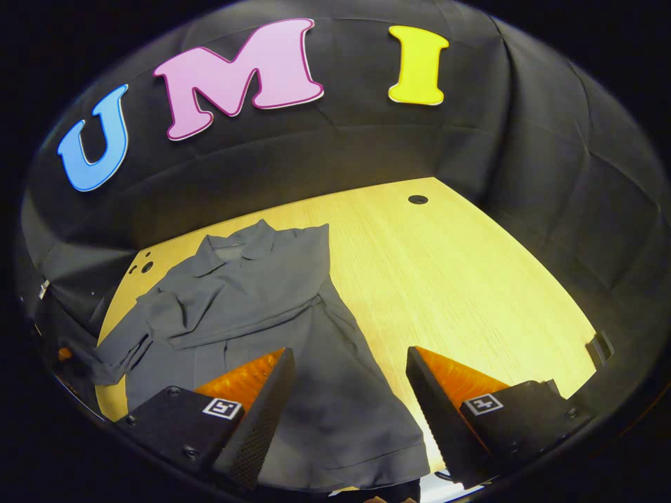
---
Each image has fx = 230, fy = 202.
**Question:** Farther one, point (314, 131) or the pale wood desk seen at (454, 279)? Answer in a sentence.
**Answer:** Point (314, 131) sits farther back.

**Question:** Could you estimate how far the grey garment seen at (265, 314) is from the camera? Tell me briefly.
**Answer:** Roughly 32.3 cm from the viewpoint.

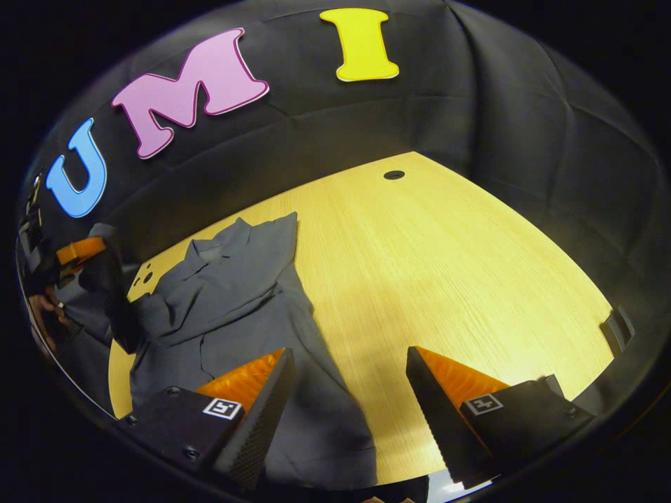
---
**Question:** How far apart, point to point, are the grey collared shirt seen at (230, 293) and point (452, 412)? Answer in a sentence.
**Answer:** They're about 39.0 cm apart.

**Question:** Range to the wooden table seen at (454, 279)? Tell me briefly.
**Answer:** 26.5 cm, roughly.

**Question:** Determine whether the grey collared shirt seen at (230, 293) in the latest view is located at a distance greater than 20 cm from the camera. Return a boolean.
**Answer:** True

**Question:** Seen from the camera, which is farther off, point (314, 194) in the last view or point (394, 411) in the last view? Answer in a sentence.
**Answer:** Point (314, 194) in the last view is the more distant one.

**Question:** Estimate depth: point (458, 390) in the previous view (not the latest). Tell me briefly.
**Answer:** Looks like 7.3 cm.

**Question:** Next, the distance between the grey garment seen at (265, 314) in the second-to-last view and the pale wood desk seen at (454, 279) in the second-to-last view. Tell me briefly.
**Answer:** About 31.5 cm.

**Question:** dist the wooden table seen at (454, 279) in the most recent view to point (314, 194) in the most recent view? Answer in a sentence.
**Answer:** That's roughly 42.9 cm.

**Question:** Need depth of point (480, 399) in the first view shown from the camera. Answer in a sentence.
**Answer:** It's about 5.8 cm away.

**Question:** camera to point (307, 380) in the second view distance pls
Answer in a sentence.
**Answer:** The depth is 21.0 cm.

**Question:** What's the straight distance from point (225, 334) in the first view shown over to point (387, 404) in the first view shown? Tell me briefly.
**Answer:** roughly 26.2 cm

